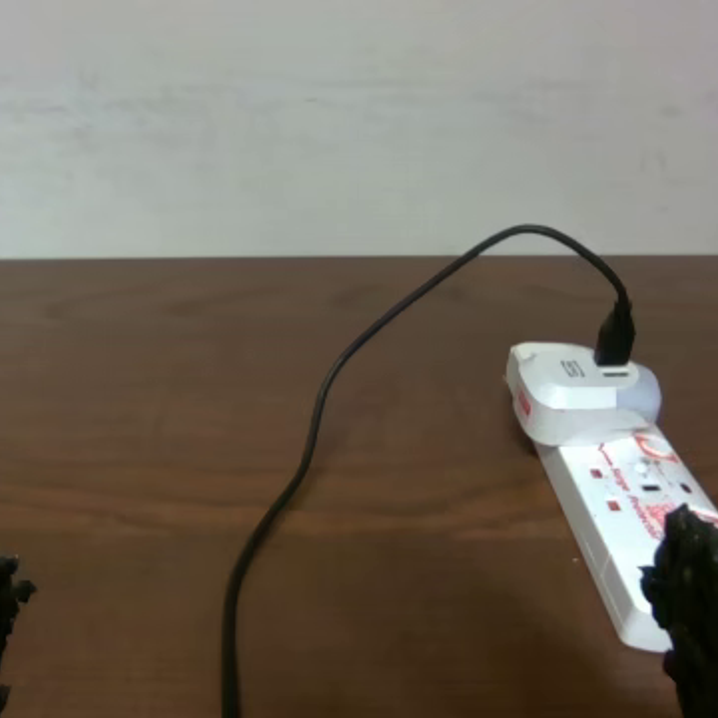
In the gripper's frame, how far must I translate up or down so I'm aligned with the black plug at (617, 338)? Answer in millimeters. 57 mm down
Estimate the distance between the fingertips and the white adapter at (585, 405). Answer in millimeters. about 265 mm
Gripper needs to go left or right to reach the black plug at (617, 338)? right
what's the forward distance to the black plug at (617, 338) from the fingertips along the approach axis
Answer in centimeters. about 23.3 cm
